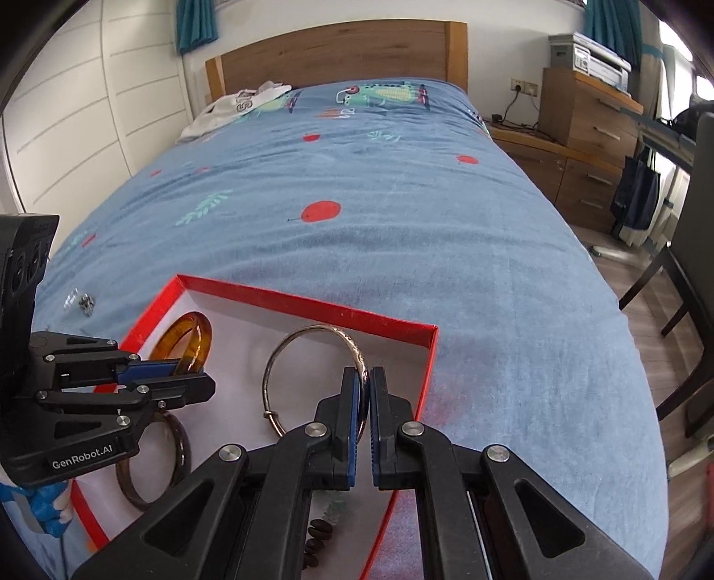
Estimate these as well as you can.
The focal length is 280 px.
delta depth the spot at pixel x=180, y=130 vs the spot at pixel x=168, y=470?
120.2 cm

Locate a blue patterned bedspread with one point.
x=379, y=222

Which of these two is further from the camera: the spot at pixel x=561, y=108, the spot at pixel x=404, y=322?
The spot at pixel x=561, y=108

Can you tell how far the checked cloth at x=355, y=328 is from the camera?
Not in frame

